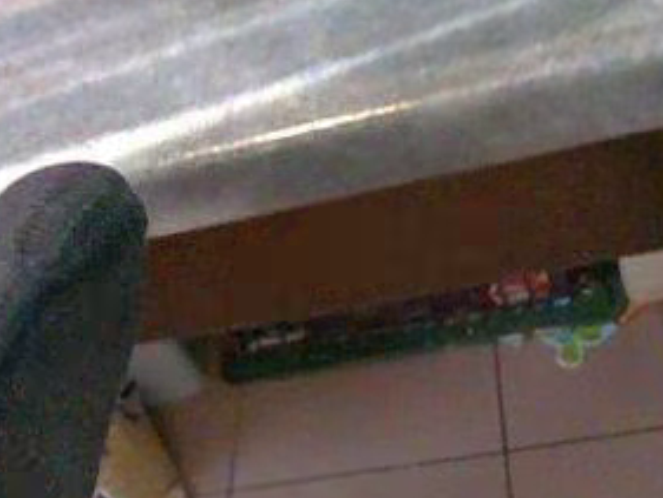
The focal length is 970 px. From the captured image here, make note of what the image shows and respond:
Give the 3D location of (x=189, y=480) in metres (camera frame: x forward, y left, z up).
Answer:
(0.995, 0.141, -0.231)

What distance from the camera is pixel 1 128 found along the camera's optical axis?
0.184 meters

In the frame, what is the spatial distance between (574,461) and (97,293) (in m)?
0.839

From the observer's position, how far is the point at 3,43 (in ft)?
0.669

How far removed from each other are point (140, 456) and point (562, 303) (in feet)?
1.419

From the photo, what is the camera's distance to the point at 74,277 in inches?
3.21

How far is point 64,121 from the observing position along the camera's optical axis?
0.178m

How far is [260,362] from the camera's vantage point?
1.038 meters

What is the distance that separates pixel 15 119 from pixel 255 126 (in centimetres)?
5.5

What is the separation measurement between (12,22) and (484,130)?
0.375 feet

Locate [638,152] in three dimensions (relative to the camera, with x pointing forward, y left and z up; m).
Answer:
(0.152, -0.050, 0.016)

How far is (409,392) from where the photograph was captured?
970 millimetres

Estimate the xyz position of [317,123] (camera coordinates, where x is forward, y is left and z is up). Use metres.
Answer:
(0.154, 0.002, 0.020)

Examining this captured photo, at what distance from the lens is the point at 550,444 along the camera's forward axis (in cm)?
88.5

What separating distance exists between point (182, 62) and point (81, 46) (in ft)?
0.096

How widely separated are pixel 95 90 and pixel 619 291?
2.641ft

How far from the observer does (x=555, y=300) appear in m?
0.930

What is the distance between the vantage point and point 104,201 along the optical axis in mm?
93
